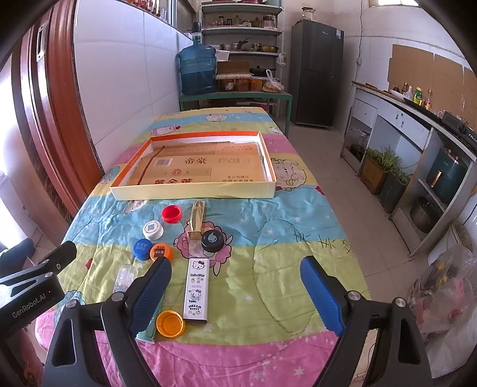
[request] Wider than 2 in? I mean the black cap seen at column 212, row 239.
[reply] No
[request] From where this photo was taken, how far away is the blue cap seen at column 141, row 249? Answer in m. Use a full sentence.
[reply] The distance between the lens and the blue cap seen at column 141, row 249 is 0.215 m.
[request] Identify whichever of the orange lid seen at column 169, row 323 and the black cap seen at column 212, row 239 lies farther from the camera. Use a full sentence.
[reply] In terms of distance to the camera, between the orange lid seen at column 169, row 323 and the black cap seen at column 212, row 239 the larger belongs to the black cap.
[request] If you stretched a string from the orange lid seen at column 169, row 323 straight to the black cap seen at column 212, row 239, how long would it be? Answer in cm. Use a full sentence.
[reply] The Euclidean distance from the orange lid seen at column 169, row 323 to the black cap seen at column 212, row 239 measures 11.7 cm.
